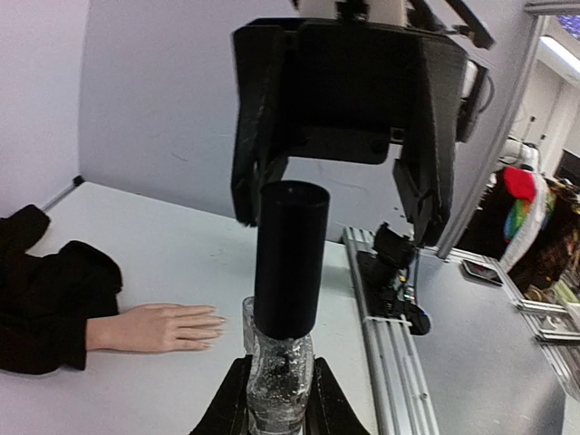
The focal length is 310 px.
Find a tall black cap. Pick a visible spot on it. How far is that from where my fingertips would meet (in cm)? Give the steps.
Where the fingertips would meet: pixel (283, 367), depth: about 9.4 cm
Tall black cap: pixel (294, 206), depth: about 5.9 cm
Forward = object depth - fingertip depth = 5.9 - 9.4 = -3.5 cm
Right of the fingertips: about 0.2 cm
Down from the fingertips: about -5.3 cm
Straight-line distance = sqrt(forward^2 + right^2 + down^2) = sqrt((-3.5)^2 + 0.2^2 + (-5.3)^2) = 6.4 cm
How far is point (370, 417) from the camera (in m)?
0.36
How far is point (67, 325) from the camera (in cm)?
32.0
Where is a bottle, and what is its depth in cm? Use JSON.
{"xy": [281, 317], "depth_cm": 6.7}
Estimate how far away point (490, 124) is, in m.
0.63
